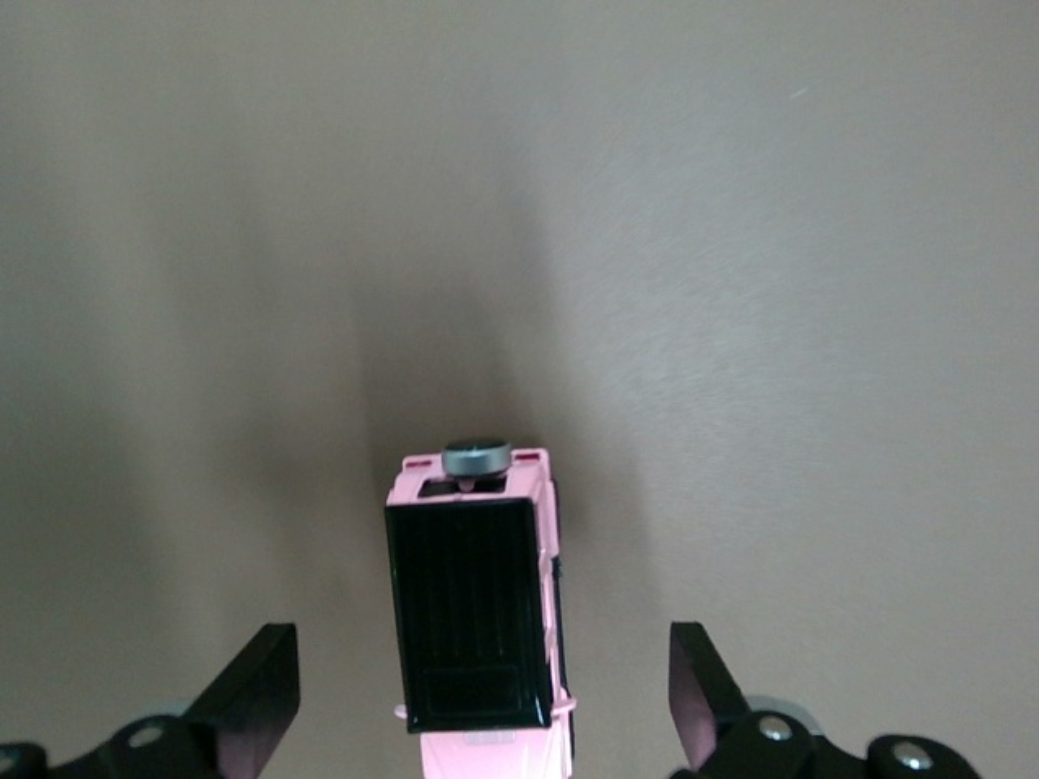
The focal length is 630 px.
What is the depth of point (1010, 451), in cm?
21.5
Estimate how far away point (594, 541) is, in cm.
22.6
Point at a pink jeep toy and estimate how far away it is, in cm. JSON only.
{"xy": [471, 510], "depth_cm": 17.8}
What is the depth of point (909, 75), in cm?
20.3
